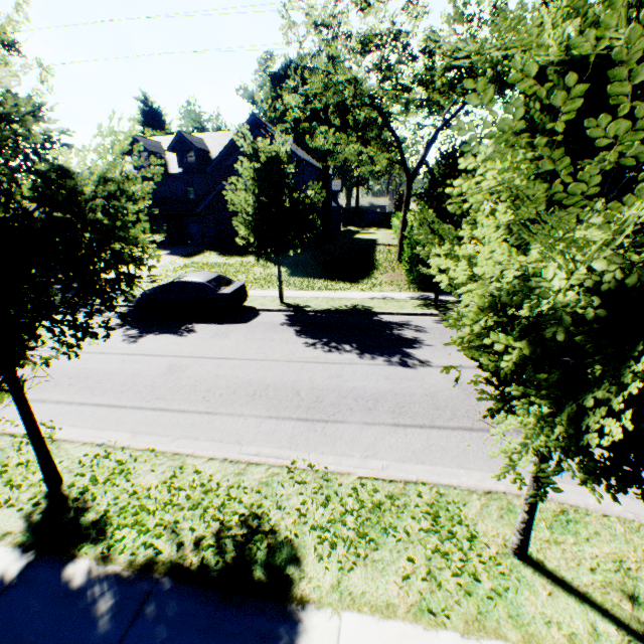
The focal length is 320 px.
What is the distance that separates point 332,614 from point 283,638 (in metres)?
0.56

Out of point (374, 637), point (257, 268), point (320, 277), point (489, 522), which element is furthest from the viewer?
point (257, 268)

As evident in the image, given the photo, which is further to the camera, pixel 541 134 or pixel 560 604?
pixel 560 604

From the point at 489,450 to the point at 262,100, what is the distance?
79.7 metres

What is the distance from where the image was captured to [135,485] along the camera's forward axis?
17.3ft

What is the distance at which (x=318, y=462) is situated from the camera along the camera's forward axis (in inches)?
228

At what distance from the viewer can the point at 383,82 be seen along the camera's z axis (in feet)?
54.9

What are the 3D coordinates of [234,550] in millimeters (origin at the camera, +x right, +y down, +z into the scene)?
(-1137, 2991, 4207)

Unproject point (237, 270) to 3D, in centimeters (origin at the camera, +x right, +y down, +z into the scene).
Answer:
(-589, -363, 2256)

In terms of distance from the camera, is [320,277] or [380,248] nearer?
[320,277]

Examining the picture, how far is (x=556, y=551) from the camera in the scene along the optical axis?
408 cm

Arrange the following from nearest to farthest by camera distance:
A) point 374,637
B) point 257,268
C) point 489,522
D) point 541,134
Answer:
point 541,134, point 374,637, point 489,522, point 257,268

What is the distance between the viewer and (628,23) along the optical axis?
2.00 meters

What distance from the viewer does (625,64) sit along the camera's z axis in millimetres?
1196

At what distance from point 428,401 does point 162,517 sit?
220 inches

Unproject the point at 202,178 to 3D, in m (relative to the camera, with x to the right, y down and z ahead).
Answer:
(-11.65, -14.01, 31.47)

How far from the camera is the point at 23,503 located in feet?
16.4

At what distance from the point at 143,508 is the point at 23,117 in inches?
223

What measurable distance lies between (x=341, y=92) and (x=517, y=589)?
19943mm

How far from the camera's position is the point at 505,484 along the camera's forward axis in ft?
17.1

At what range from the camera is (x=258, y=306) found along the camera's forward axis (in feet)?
48.8

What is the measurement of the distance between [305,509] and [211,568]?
4.49 feet

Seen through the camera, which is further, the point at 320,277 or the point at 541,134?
the point at 320,277
